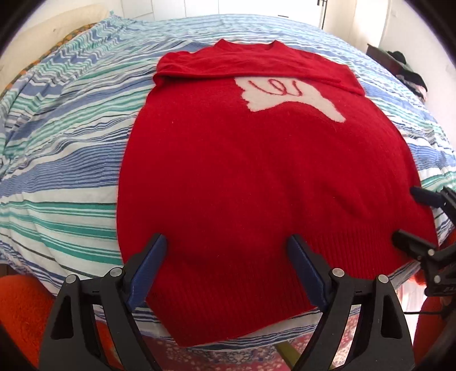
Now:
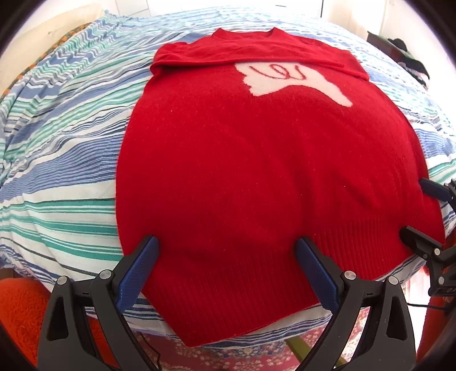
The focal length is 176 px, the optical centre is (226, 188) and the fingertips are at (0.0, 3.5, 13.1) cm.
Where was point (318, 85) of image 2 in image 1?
[313, 101]
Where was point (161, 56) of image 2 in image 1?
[164, 66]
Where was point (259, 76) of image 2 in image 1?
[257, 91]
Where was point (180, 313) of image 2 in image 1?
[175, 315]
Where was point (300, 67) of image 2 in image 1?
[297, 83]
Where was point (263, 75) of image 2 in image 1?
[261, 91]
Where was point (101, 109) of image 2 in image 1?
[103, 115]
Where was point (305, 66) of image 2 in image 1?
[302, 82]
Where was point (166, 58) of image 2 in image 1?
[169, 69]
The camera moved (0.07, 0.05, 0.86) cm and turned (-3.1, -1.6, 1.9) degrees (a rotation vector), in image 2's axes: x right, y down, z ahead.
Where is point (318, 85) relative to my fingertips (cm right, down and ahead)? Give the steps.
Same point in image 1: (313, 101)
Lens distortion: too large to triangulate
Estimated depth ≈ 15.3 cm
Right of the camera ≈ 10.4 cm
Down from the camera ≈ -11.7 cm
From the fingertips = (right, down, depth) - fingertips = (10.4, -11.7, 15.3) - (0.0, 3.5, 13.1) = (10.4, -15.2, 2.2) cm
If I closed now, would that point be between the fingertips? no
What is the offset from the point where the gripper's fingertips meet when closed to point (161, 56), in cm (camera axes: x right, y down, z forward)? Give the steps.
Same point in image 1: (164, 66)
Lens distortion: too large to triangulate
Estimated depth ≈ 19.4 cm
Right of the camera ≈ -9.6 cm
Down from the camera ≈ -19.6 cm
From the fingertips = (right, down, depth) - fingertips = (-9.6, -19.6, 19.4) - (0.0, 3.5, 13.1) = (-9.6, -23.1, 6.3) cm
If I closed now, would that point be between the fingertips? no
